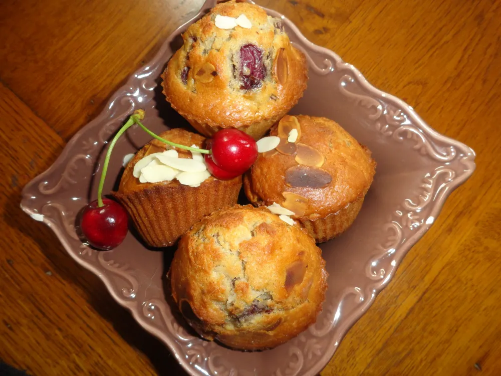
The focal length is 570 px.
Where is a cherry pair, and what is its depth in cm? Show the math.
Position in the image: (218, 164)
Opposite edges: (80, 224), (248, 135)
Span in pixels = √((248 - 80)² + (224 - 135)²) = 190 px
Actual span ≈ 8.8 cm
Depth = focal length × actual span / span in pixels = 570 × 8.8 / 190 = 26.4 cm
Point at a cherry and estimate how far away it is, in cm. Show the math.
Position in the image: (104, 224)
Opposite edges: (102, 199), (108, 249)
Span in pixels = √((108 - 102)² + (249 - 199)²) = 50 px
Actual span ≈ 2.4 cm
Depth = focal length × actual span / span in pixels = 570 × 2.4 / 50 = 27.4 cm
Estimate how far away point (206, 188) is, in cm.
27.1
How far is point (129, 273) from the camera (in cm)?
27.3
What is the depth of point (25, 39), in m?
0.33
